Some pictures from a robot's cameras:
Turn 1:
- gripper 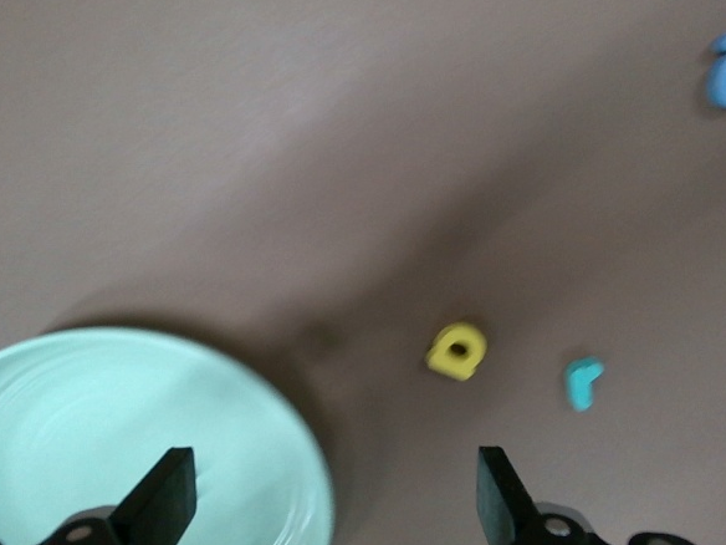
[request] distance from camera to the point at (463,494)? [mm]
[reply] 270 millimetres
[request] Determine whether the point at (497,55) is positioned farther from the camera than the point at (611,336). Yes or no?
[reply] no
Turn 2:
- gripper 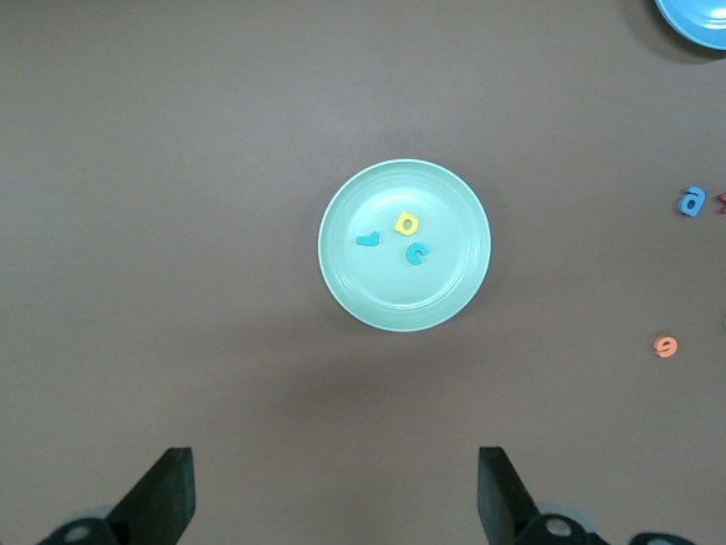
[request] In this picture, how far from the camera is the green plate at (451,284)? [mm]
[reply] 573 millimetres
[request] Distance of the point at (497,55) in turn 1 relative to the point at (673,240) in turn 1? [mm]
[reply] 128 millimetres
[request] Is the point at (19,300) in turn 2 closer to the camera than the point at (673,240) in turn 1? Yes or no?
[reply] no
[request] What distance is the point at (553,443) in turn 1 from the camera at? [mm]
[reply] 265 millimetres
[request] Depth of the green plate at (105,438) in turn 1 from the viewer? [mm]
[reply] 239 millimetres
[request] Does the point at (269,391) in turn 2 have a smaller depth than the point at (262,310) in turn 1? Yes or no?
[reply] no
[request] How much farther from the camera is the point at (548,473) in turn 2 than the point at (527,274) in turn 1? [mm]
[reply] 382 millimetres
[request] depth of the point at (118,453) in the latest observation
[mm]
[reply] 604 millimetres
